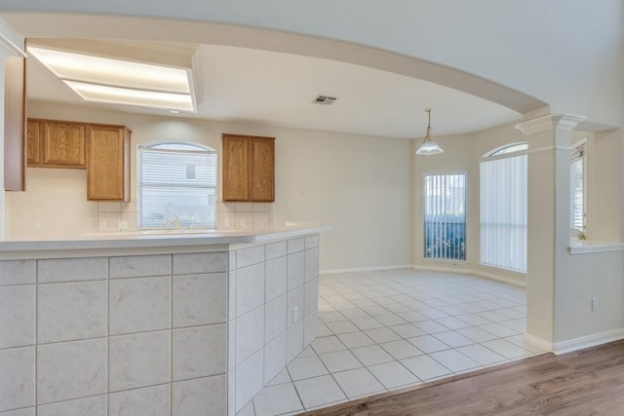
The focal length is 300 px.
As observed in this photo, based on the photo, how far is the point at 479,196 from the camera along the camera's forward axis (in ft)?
18.0

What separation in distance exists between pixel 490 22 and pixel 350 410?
2.93 m

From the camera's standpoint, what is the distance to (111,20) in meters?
1.48

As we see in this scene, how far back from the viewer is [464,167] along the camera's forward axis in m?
5.65

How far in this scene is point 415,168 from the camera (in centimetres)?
612

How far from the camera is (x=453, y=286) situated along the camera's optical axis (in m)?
4.73

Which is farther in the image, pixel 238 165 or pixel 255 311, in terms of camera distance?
pixel 238 165

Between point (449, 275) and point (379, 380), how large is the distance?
3.95m

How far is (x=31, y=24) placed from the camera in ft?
4.77

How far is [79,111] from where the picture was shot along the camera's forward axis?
4.21 metres

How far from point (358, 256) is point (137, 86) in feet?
14.6

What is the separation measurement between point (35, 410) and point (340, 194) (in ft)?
15.9

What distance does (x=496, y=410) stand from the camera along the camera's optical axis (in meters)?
1.87

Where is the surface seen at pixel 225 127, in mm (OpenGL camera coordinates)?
(-1445, 1355, -4961)

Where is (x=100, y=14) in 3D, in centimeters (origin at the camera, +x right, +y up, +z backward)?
(-102, 94, -143)

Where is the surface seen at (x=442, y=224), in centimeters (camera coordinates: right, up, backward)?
(259, -33, -589)

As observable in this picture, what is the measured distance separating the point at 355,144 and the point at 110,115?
13.4 feet

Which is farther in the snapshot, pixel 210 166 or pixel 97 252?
pixel 210 166

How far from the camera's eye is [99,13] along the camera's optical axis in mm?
1431

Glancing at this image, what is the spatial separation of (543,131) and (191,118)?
459 centimetres

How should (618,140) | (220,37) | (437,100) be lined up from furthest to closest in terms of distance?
(437,100)
(618,140)
(220,37)

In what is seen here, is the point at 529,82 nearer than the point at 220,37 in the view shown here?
No

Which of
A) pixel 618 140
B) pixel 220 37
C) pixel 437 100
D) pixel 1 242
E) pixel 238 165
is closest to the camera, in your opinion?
pixel 1 242
